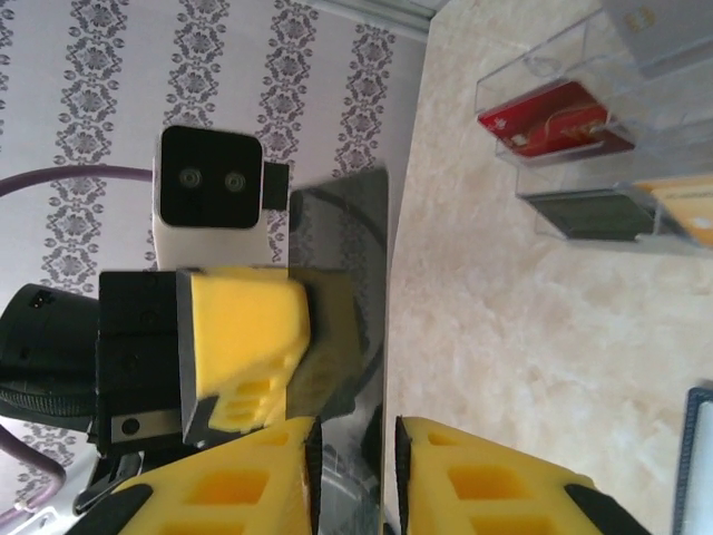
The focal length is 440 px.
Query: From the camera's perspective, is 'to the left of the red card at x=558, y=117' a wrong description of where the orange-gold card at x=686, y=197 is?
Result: yes
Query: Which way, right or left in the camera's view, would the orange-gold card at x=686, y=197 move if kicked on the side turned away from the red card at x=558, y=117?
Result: left
